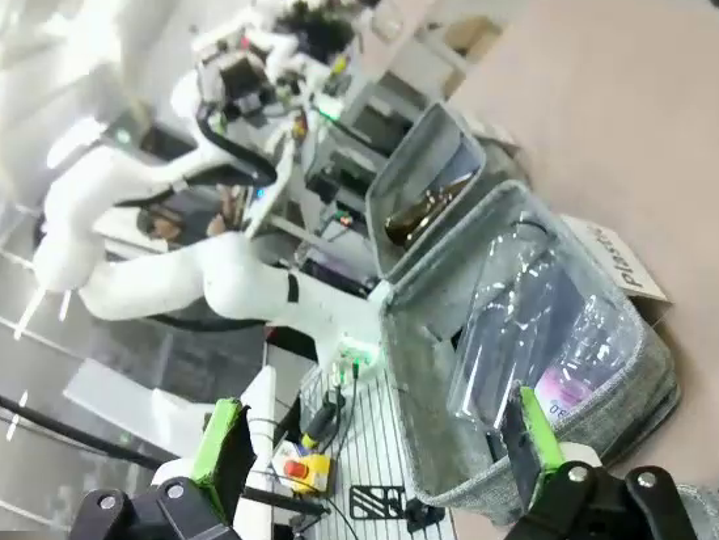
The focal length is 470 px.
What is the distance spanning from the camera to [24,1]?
1983 mm

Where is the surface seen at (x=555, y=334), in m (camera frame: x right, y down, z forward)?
(0.197, 0.064, 0.448)

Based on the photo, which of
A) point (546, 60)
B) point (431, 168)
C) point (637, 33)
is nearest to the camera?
point (637, 33)

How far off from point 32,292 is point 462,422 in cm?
327.3

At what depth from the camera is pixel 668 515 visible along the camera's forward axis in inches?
3.12

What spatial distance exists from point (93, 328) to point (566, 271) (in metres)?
3.172

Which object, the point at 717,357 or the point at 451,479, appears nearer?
the point at 717,357

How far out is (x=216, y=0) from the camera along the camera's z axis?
379.3cm

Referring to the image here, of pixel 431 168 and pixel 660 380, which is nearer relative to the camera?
pixel 660 380

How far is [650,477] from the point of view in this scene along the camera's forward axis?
9.2 cm

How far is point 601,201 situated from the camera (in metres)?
0.468

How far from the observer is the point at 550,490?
0.314 feet

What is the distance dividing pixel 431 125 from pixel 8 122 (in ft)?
10.160

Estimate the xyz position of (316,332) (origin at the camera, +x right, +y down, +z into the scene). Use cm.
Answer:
(-8.8, 12.7, 96.7)

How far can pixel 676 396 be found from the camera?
30.1cm

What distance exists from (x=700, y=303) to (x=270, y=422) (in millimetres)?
994

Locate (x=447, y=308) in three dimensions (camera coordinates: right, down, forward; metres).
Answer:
(0.108, 0.047, 0.580)

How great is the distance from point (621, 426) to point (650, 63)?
0.432 m

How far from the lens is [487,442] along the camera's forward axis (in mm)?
455

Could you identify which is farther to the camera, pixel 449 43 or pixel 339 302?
pixel 449 43

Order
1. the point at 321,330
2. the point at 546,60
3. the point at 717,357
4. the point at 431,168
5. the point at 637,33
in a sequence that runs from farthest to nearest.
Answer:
the point at 321,330 > the point at 431,168 > the point at 546,60 > the point at 637,33 > the point at 717,357

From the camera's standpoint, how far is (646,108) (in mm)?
452

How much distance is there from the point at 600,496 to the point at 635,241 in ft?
1.265
